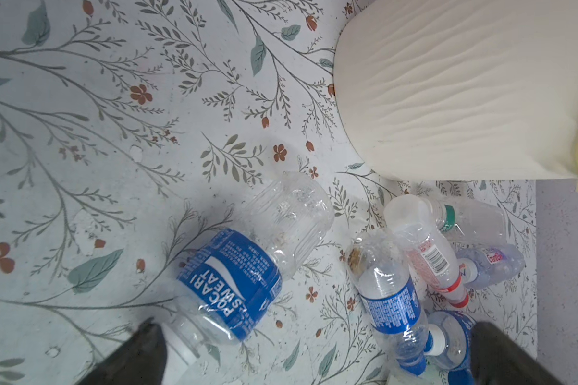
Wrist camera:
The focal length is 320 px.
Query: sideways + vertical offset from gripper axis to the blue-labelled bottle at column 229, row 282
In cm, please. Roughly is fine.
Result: Left by 6 cm, down by 7 cm.
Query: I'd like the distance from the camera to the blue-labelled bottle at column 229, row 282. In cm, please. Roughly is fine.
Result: Around 21 cm.
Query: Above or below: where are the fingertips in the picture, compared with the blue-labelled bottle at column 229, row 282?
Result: Below.
